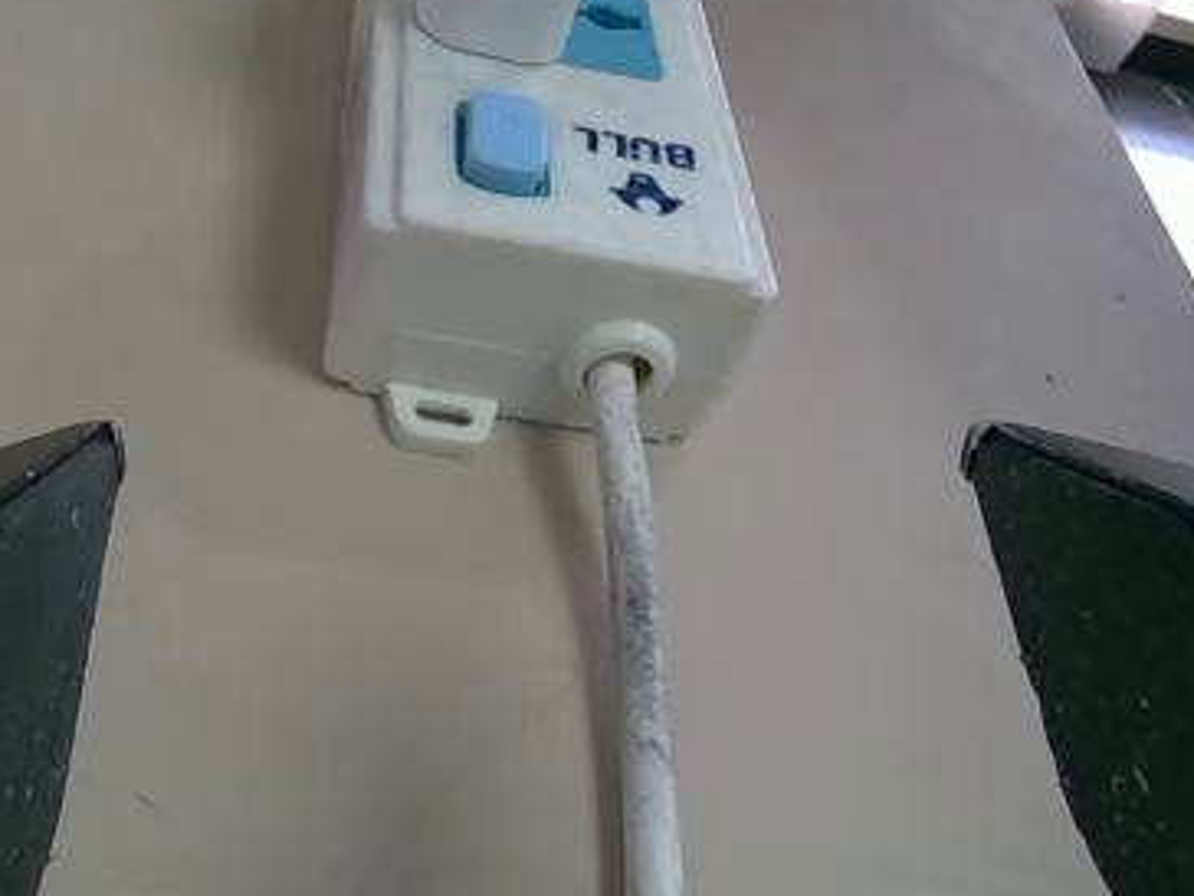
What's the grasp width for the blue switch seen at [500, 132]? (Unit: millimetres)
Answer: 13 millimetres.
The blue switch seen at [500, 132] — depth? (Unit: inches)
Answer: 7 inches.
